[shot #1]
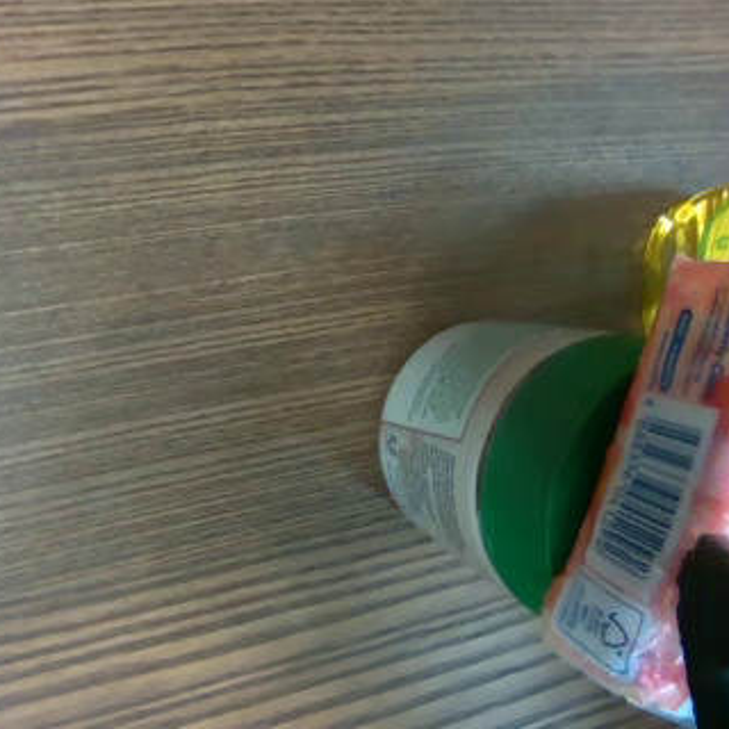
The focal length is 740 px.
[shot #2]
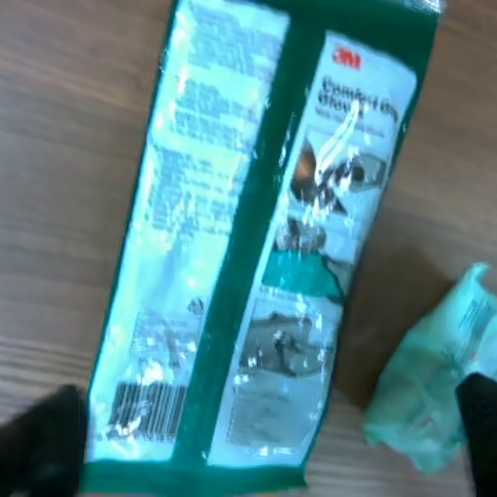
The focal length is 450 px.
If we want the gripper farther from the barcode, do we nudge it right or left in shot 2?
right
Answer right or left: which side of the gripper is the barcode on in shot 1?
right
